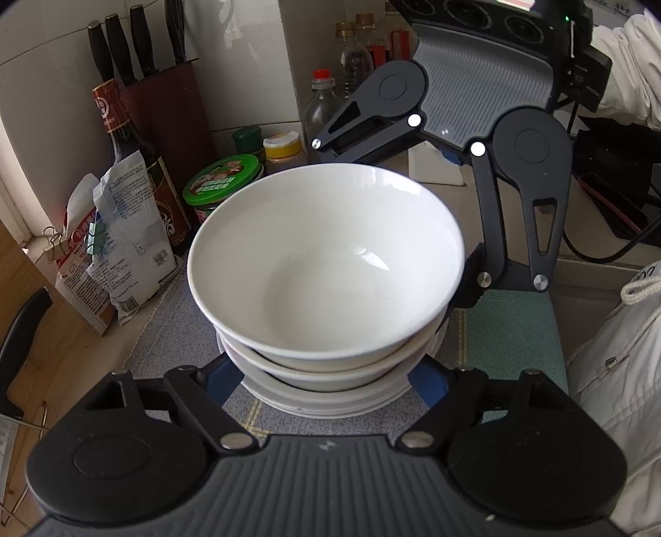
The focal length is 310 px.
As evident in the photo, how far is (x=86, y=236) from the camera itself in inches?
11.28

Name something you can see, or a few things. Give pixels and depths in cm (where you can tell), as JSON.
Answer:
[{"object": "white jacket", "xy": [615, 371]}, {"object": "green-lidded tin", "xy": [223, 181], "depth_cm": 33.5}, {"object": "soy sauce bottle", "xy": [163, 189], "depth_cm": 31.9}]

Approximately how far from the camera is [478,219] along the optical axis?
352mm

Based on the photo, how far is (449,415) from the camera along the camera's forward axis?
69 mm

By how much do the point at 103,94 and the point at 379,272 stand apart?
337 millimetres

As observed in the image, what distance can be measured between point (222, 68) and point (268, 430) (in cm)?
43.8

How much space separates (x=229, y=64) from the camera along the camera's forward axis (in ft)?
1.09

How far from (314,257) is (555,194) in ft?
0.41

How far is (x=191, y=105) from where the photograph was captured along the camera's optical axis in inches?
13.34

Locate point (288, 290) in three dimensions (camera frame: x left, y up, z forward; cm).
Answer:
(1.9, -0.7, 15.2)

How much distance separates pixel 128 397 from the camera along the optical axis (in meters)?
0.07

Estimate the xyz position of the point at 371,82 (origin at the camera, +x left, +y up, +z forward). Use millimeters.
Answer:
(-27, 116, 156)

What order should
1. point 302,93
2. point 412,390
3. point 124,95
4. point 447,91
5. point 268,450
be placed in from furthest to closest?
1. point 302,93
2. point 124,95
3. point 412,390
4. point 447,91
5. point 268,450

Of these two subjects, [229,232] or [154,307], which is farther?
[154,307]

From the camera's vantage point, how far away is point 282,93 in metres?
0.35

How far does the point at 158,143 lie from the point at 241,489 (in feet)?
1.28

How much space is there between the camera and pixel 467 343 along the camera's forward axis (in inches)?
9.38

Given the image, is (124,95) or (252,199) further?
(124,95)
